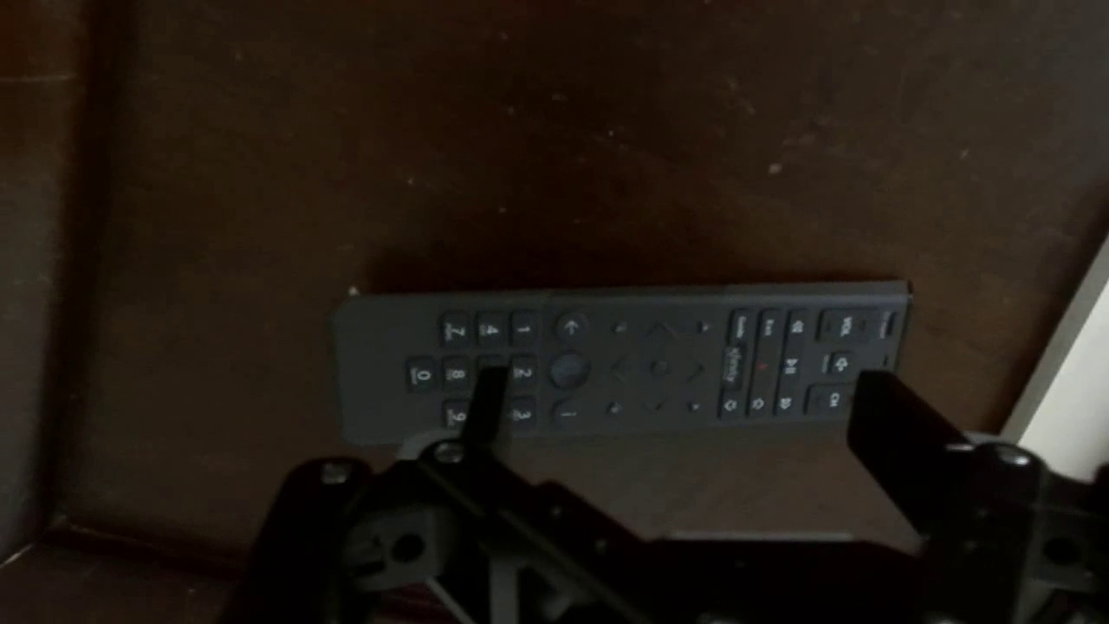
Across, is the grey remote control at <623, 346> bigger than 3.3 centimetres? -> Yes.
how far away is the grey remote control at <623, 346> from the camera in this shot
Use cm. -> Roughly 18 centimetres.
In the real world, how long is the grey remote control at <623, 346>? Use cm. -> 17 centimetres, roughly.
